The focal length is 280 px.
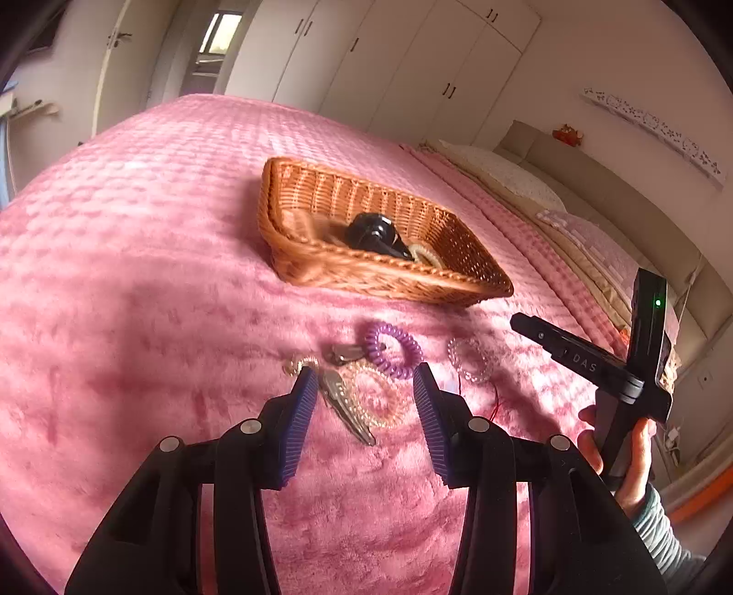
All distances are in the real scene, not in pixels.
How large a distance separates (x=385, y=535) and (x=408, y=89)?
2.41 m

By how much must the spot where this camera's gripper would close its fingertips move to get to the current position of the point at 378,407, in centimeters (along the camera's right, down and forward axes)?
(0.9, 3.8, 5.7)

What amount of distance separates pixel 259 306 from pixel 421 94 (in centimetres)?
232.6

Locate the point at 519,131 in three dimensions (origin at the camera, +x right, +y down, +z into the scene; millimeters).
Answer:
(1077, -1210, 1496)

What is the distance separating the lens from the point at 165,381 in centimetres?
13.0

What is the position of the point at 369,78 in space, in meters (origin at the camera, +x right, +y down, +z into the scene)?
(0.018, -1.641, 1.580)

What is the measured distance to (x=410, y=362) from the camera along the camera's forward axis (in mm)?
231

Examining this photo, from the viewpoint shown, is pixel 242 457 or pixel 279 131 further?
pixel 279 131

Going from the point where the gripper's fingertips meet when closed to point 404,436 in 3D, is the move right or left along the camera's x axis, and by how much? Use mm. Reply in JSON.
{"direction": "right", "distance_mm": 26}

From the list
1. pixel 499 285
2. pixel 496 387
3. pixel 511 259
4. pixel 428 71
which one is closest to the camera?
pixel 496 387

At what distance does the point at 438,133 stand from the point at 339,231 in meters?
2.29

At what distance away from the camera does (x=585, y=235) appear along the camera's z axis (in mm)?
766

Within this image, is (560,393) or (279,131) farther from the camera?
(279,131)

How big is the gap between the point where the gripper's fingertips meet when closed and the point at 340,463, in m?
0.06

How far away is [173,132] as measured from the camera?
397 mm

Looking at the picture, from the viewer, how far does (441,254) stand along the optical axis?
405 millimetres

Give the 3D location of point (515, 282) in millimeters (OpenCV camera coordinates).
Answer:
(304, -42, 518)

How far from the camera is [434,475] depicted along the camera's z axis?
0.16 m

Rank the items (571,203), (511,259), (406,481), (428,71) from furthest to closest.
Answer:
(428,71)
(571,203)
(511,259)
(406,481)

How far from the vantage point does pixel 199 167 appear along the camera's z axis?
1.059ft

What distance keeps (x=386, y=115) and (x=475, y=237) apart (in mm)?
2013

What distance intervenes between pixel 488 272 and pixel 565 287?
22.48 inches

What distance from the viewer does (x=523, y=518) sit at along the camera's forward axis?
147 millimetres

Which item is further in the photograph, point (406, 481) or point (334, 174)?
point (334, 174)

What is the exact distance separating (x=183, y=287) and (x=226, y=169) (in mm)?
257

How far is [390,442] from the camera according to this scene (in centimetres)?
16.9

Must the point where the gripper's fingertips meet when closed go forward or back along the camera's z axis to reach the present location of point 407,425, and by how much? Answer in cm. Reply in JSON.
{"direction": "forward", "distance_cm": 5.4}
